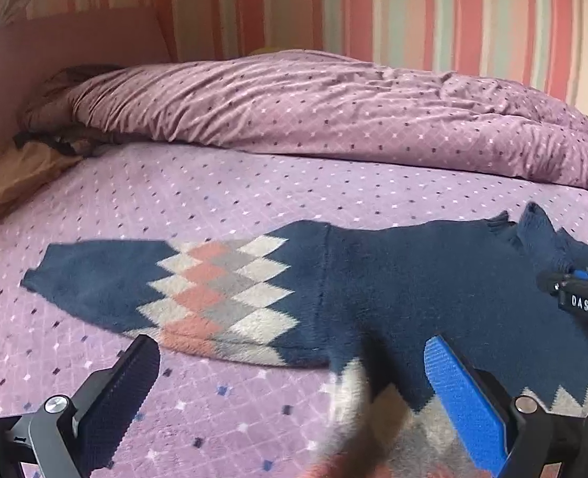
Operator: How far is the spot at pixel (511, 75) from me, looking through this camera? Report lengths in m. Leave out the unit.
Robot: 1.156
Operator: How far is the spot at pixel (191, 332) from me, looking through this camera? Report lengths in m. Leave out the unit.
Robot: 0.269
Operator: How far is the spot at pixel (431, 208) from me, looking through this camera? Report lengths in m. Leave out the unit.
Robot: 0.458
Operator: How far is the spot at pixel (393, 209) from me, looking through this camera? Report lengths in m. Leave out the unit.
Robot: 0.454
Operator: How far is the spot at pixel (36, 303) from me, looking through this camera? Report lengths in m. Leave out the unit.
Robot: 0.301
